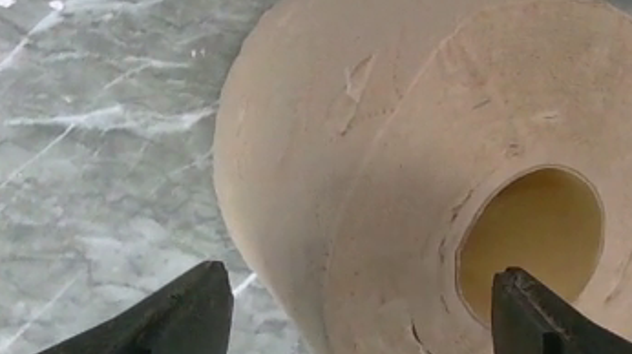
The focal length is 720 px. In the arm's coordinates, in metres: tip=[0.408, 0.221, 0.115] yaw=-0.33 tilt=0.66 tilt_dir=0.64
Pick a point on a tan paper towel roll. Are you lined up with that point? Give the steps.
Tan paper towel roll: pixel (411, 179)
Where the gripper would land if lowered straight down: (373, 273)
Error right in the image ~ 0.008 m
Error up in the image ~ 0.020 m
Image right, in the arm's axes = (cos(yaw), sin(yaw)) = (cos(-0.33), sin(-0.33)) = (0.946, -0.324)
Image up, in the arm's axes = (-sin(yaw), cos(yaw)) = (0.324, 0.946)
Move = error right * image right + error up * image up = 0.008 * (0.946, -0.324) + 0.020 * (0.324, 0.946) = (0.014, 0.016) m
Target = tip + move = (0.408, 0.221) + (0.014, 0.016) = (0.422, 0.237) m
Length of the move = sqrt(0.014**2 + 0.016**2) = 0.021 m
Lined up (within 0.02 m)? 0.021 >= 0.02, so no
